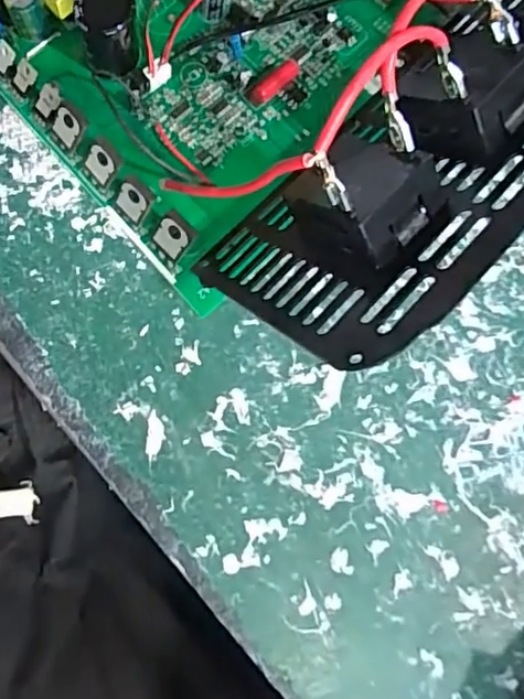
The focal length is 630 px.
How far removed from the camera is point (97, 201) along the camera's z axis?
10.10 inches

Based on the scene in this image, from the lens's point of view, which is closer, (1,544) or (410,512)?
(410,512)

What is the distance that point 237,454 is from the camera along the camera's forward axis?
0.263 metres

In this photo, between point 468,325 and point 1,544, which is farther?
point 1,544

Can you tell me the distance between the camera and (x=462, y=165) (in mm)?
213

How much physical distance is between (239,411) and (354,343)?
0.272ft

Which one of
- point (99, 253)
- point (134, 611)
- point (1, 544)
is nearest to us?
point (99, 253)

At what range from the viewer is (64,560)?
472mm

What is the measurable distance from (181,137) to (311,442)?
0.136 meters

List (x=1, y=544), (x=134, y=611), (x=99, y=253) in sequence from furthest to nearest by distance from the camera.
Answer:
(x=134, y=611), (x=1, y=544), (x=99, y=253)

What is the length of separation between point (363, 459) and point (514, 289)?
0.306 feet

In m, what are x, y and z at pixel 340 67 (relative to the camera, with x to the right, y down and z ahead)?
(0.035, -0.129, 0.271)

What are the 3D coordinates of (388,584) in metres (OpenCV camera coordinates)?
(0.041, 0.079, 0.268)

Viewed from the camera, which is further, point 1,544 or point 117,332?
point 1,544

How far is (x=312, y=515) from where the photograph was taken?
26.6 centimetres

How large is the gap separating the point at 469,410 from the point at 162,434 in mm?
120

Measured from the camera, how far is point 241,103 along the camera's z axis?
0.262 m

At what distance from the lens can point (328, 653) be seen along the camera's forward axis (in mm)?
264

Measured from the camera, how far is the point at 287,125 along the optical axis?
10.52 inches

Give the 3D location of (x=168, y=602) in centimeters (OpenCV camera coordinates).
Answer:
(-7.9, 18.1, 53.2)

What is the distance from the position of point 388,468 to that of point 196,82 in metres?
0.176

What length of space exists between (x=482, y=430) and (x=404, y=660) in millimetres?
86

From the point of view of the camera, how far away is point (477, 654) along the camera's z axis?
27.2cm
